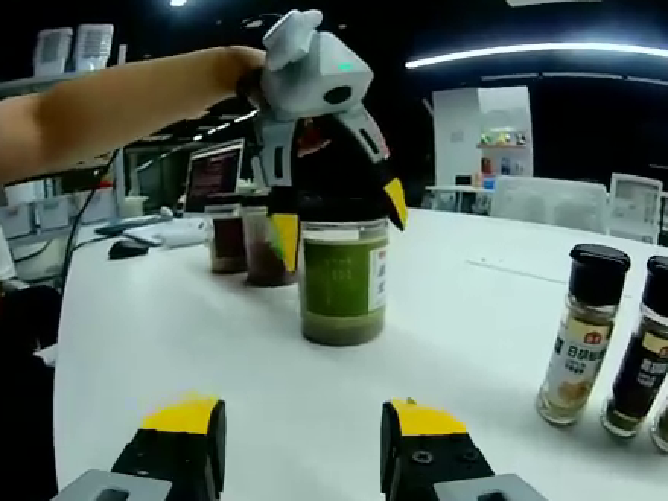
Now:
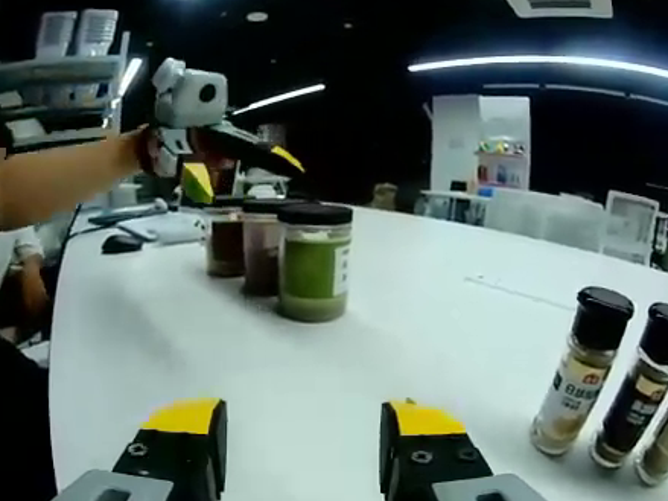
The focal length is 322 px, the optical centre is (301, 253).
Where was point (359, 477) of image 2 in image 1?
[358, 453]
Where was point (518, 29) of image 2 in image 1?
[511, 18]
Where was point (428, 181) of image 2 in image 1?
[433, 177]
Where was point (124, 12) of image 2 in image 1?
[119, 26]
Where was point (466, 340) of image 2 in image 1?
[468, 319]
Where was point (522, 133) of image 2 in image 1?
[523, 122]
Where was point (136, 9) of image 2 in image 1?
[131, 22]
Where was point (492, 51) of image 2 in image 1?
[487, 42]
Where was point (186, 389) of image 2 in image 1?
[187, 375]
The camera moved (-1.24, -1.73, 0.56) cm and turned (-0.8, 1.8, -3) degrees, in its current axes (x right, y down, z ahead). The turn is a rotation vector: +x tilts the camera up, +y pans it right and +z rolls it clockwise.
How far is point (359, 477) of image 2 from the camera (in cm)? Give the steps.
In image 1: (358, 453)
Lens distortion: too large to triangulate
Depth ≈ 15.0 cm
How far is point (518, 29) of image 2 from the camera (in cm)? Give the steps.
In image 1: (511, 18)
Lens distortion: too large to triangulate
Depth ≈ 203.1 cm
